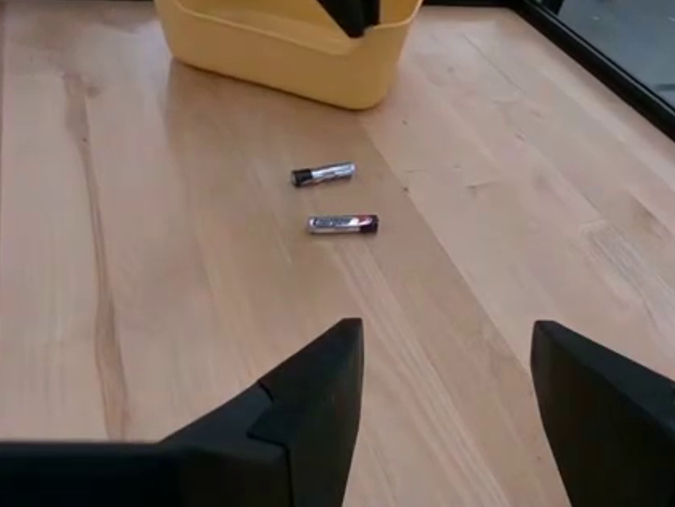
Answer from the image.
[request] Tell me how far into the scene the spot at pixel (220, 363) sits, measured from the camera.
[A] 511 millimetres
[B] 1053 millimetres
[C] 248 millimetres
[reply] [C]
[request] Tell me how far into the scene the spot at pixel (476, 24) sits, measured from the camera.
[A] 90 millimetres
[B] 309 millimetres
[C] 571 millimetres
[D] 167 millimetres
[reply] [C]
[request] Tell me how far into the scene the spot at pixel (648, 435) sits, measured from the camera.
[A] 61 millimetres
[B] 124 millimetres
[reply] [A]
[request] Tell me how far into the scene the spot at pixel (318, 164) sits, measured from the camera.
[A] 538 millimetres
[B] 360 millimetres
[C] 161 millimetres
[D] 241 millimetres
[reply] [B]
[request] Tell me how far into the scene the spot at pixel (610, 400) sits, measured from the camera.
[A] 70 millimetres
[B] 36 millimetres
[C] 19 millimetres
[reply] [A]
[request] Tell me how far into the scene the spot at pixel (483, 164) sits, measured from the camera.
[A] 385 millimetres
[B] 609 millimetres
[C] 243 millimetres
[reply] [A]
